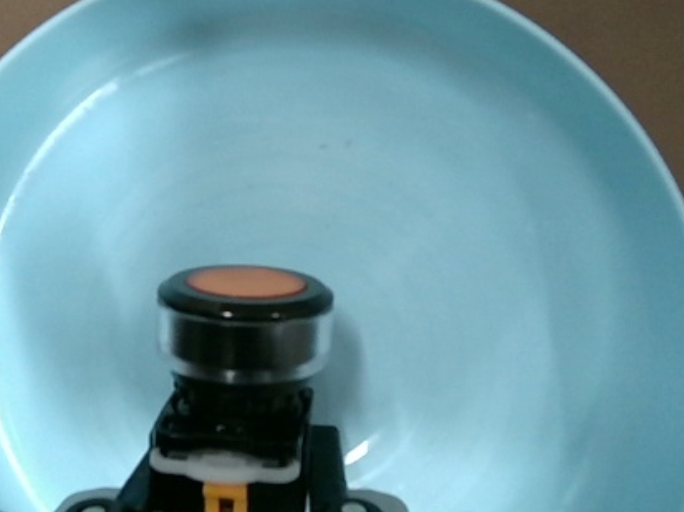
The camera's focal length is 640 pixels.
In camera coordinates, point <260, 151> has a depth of 14 centimeters.
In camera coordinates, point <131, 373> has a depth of 15 centimeters.
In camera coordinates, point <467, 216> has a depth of 15 centimeters.
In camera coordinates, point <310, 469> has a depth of 14 centimeters.
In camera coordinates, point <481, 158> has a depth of 14 centimeters.
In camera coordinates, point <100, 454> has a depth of 16 centimeters.
